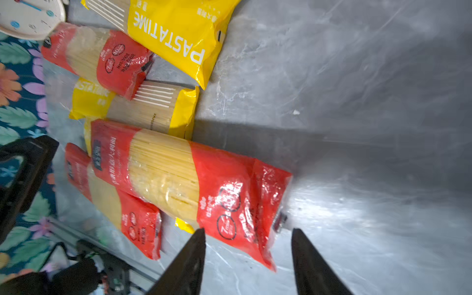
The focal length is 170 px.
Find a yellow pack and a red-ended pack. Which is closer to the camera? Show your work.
Yellow pack: at (179, 28), depth ~ 18.2 cm
Red-ended pack: at (99, 53), depth ~ 24.8 cm
Compare the depths: 18.2 < 24.8
Closer to the camera: yellow pack
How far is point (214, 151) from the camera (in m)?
0.15
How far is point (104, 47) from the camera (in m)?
0.24
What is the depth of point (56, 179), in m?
0.45
